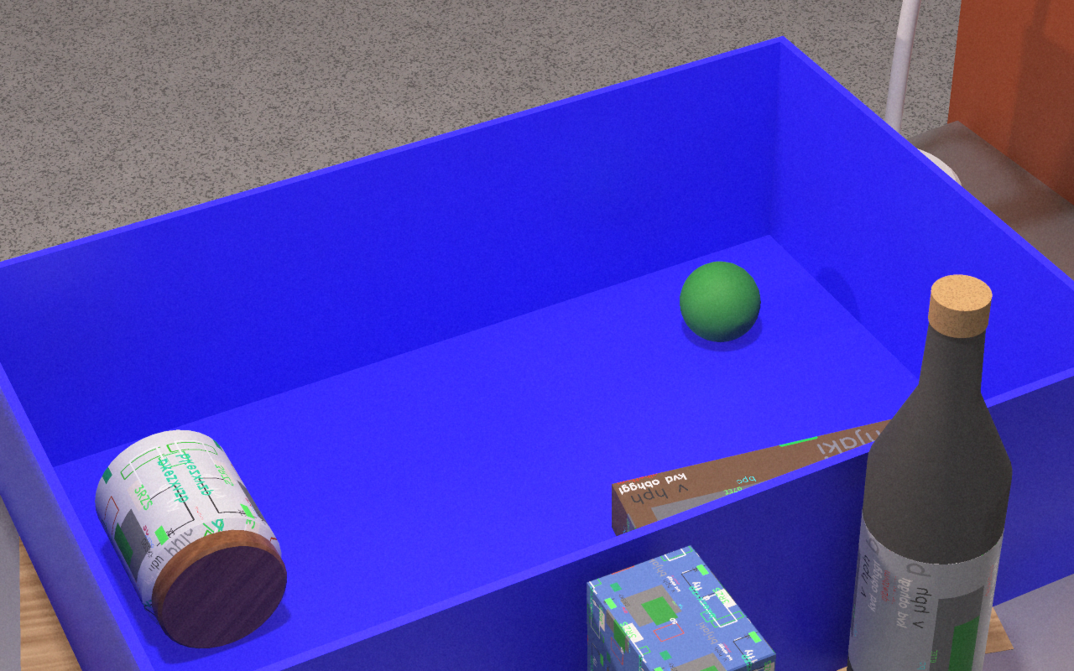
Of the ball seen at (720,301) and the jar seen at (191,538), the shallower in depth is the jar.
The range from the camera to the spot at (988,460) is 1.12m.
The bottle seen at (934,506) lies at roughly 1.12m from the camera.
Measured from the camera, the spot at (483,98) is 2.98m away.
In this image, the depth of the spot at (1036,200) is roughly 1.67m.
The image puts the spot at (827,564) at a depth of 1.23m.
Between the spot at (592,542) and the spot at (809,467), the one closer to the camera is the spot at (809,467).
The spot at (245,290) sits 1.43m from the camera.
